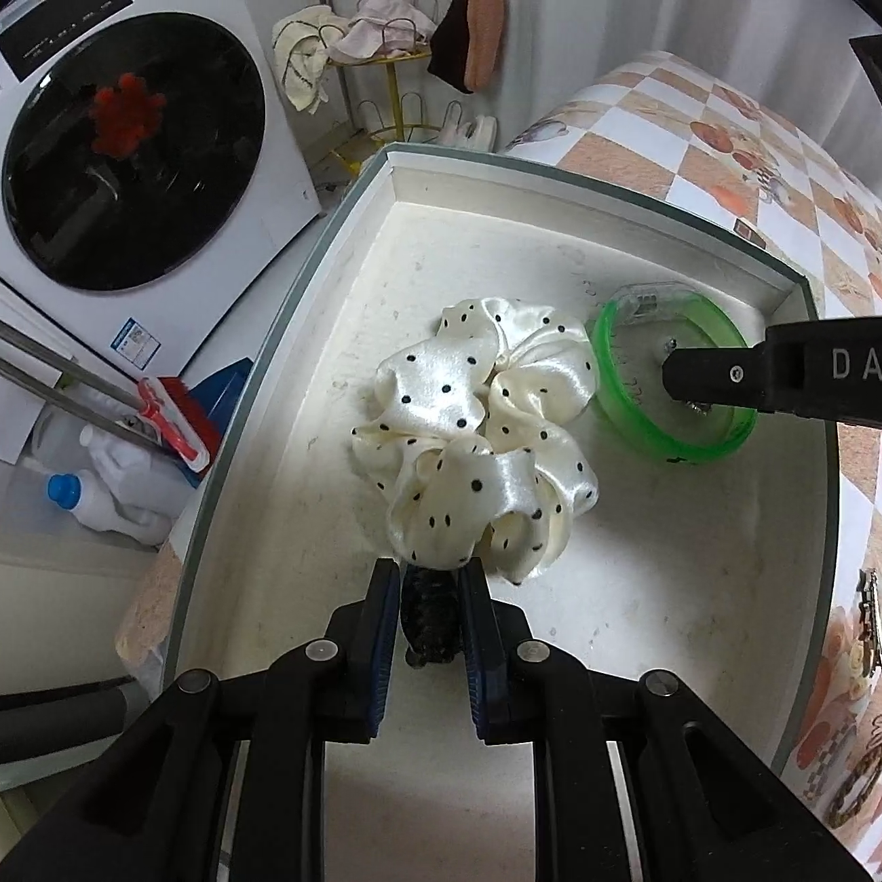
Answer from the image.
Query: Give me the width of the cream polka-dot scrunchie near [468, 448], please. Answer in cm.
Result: 6.7 centimetres
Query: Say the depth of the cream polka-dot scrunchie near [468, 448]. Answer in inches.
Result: 4.0 inches
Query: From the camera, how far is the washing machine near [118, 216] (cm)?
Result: 43.3 centimetres
